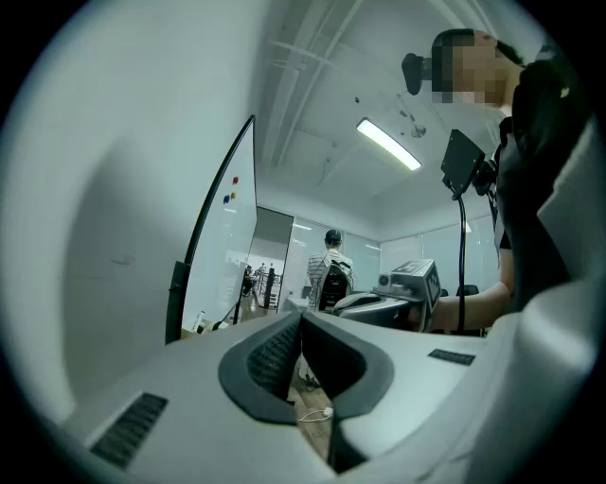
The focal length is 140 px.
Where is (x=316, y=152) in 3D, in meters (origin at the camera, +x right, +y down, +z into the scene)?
(0.242, -1.645, 2.374)

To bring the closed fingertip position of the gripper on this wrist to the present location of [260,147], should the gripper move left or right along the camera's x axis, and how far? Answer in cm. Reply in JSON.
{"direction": "left", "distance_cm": 82.9}

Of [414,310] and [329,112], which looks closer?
[414,310]

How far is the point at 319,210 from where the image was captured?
2741 mm

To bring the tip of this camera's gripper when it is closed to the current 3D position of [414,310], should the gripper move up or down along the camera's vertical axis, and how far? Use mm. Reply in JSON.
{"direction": "down", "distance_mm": 46}

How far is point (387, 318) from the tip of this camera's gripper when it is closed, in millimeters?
124

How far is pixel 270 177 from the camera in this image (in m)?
2.604

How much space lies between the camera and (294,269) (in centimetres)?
252.0

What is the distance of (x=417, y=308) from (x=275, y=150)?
296.2 centimetres

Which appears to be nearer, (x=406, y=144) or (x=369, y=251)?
(x=406, y=144)

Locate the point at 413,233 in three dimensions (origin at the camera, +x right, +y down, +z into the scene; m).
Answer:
(2.050, -0.164, 2.288)

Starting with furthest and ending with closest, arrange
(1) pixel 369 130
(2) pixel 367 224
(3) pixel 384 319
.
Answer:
(2) pixel 367 224, (1) pixel 369 130, (3) pixel 384 319

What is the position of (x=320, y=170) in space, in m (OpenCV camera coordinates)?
(0.351, -1.478, 2.765)

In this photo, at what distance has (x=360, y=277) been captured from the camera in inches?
110.12

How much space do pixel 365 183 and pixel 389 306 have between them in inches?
127.69

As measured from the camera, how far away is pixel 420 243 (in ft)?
6.964

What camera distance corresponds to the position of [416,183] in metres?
2.252

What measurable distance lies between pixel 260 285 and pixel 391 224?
115.15 inches

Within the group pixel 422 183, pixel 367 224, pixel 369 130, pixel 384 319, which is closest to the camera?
pixel 384 319

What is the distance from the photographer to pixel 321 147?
2.262m

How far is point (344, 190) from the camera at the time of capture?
9.620ft

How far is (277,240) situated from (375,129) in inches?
89.34

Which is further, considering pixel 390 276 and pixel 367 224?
pixel 367 224

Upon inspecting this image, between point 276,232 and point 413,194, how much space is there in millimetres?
2766

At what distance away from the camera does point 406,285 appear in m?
0.190

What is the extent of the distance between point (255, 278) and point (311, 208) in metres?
1.677

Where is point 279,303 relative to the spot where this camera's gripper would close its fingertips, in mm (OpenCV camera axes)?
(-427, 1048, 2275)
